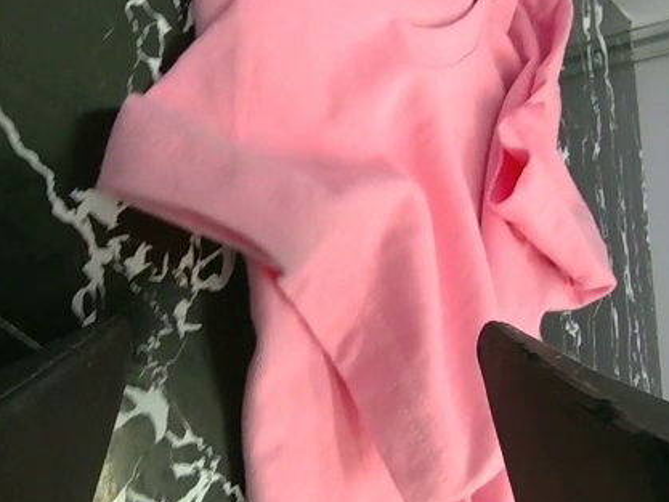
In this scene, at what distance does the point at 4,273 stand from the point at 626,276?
526 mm

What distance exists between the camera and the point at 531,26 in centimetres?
34.9

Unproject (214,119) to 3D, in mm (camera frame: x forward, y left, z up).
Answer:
(172, 33, 36)

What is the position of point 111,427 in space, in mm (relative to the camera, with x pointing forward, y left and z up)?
(137, 50, -39)

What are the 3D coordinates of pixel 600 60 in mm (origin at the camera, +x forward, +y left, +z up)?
(532, -223, 160)

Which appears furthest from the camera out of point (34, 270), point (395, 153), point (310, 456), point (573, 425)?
point (395, 153)

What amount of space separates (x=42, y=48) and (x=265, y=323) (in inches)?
3.56

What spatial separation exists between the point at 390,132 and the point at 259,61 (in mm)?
59

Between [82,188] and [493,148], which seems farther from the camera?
[493,148]

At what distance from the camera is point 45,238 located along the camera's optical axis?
0.139 metres

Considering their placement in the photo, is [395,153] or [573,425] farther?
[395,153]

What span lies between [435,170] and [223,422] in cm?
11.6

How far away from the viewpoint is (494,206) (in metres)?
0.294

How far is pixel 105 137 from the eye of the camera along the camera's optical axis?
0.153 m

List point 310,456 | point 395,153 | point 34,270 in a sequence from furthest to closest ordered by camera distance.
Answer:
1. point 395,153
2. point 310,456
3. point 34,270

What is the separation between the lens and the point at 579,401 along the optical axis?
0.098 m

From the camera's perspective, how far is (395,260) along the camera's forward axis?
0.196m

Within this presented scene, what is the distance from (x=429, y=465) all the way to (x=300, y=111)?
11.7 cm

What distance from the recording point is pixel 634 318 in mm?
562

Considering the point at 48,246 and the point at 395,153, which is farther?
the point at 395,153

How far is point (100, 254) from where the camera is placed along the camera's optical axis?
0.492 ft

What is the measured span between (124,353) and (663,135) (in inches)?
26.15

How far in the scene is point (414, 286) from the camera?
199 mm
